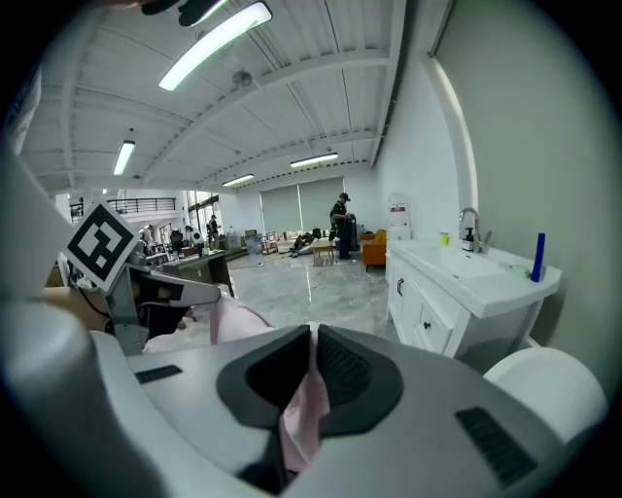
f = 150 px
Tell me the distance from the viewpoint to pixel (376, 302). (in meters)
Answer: roughly 1.64 meters
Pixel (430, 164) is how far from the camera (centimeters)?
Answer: roughly 108 centimeters
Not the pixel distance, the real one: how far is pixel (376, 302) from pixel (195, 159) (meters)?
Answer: roughly 4.63 meters
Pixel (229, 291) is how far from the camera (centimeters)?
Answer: roughly 218 centimeters
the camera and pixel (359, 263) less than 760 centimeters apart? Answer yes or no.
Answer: yes
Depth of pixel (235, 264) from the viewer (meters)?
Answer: roughly 4.57 meters
